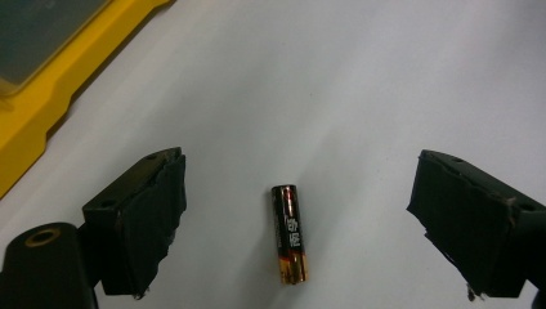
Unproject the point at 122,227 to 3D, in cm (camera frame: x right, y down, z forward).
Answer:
(-3.4, 1.6, 6.3)

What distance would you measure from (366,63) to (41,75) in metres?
0.19

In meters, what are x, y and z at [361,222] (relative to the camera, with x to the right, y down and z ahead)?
(0.050, 0.038, 0.158)

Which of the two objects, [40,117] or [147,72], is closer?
[40,117]

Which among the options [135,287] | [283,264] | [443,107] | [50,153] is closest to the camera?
[135,287]

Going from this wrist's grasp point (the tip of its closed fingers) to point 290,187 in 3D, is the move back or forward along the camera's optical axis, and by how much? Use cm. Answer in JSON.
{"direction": "forward", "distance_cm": 3.5}

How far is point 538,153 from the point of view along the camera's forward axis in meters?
0.18

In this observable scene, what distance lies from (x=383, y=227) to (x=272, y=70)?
4.64 inches

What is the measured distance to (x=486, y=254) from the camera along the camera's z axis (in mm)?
66

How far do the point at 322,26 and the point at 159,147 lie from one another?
0.14 m

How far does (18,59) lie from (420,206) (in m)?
0.19

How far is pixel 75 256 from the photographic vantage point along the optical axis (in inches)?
2.20

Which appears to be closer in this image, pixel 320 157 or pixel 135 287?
pixel 135 287

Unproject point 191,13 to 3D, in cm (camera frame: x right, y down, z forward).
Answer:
(-5.7, -9.8, 19.3)

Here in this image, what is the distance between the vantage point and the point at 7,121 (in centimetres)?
13.8

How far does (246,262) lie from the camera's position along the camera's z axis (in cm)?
14.9

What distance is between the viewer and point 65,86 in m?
0.15

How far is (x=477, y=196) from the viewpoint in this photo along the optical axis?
0.07 metres

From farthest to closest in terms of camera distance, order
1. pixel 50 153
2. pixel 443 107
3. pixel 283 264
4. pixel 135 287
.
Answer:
pixel 443 107
pixel 50 153
pixel 283 264
pixel 135 287

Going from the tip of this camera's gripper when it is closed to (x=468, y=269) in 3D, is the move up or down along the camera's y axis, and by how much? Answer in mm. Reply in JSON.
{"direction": "down", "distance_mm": 22}

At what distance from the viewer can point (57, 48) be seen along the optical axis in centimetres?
14.8

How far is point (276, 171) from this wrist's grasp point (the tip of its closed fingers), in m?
0.05

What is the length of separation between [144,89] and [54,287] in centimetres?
14.7

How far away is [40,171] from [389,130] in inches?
8.15

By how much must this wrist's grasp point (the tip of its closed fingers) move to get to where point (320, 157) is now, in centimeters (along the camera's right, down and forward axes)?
(1.9, -0.6, 5.4)

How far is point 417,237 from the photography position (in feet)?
0.52

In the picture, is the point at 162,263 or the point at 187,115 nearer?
the point at 162,263
